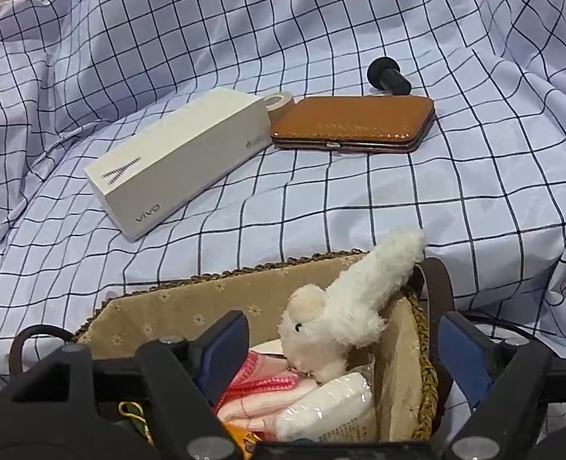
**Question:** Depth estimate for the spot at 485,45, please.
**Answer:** 466 millimeters

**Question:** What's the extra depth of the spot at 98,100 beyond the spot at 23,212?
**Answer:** 101 millimeters

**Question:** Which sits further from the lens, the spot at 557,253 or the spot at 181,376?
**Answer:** The spot at 557,253

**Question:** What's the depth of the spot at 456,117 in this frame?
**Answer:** 387 millimeters

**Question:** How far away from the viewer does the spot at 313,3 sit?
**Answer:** 551 millimeters

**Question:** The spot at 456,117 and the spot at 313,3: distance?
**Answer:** 285 millimeters

